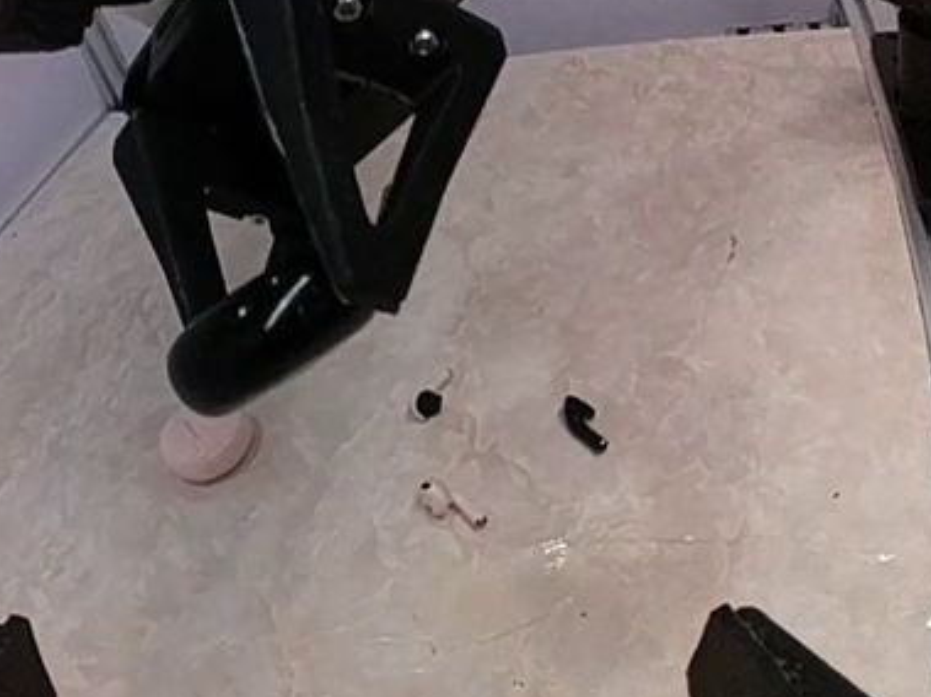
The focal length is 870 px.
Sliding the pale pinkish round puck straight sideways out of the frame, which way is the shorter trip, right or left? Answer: left
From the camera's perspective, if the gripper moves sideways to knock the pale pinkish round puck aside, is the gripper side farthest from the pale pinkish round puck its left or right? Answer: right
